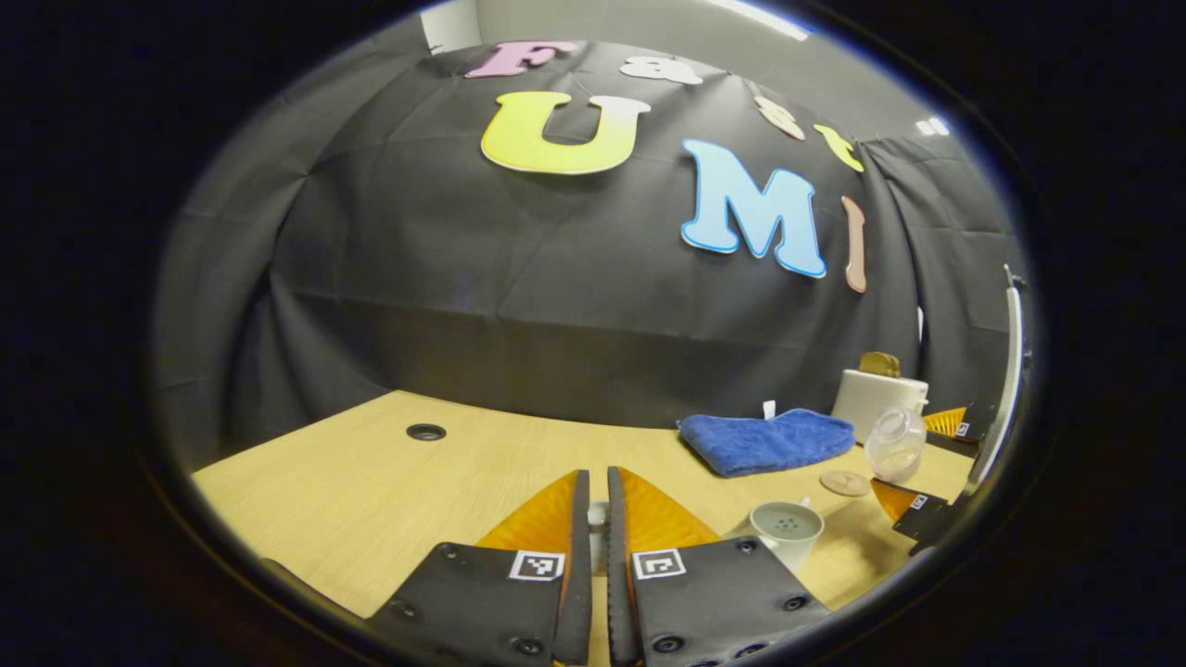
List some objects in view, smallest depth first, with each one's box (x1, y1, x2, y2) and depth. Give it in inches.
1. blue towel: [676, 409, 855, 477]; 16.2 in
2. colorful letter: [481, 92, 650, 174]; 17.0 in
3. colorful letter: [681, 140, 826, 278]; 19.8 in

